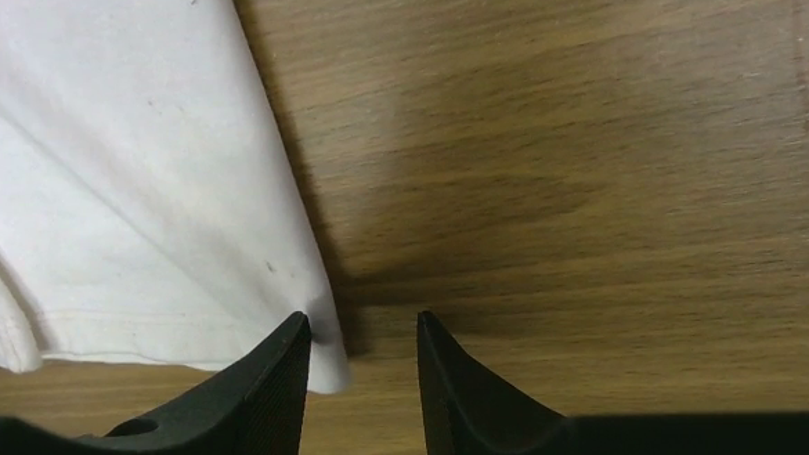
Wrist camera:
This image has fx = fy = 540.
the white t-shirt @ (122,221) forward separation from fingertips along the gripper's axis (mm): 31
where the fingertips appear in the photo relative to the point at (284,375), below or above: above
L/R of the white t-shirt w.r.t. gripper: left
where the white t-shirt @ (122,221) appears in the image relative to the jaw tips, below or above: above
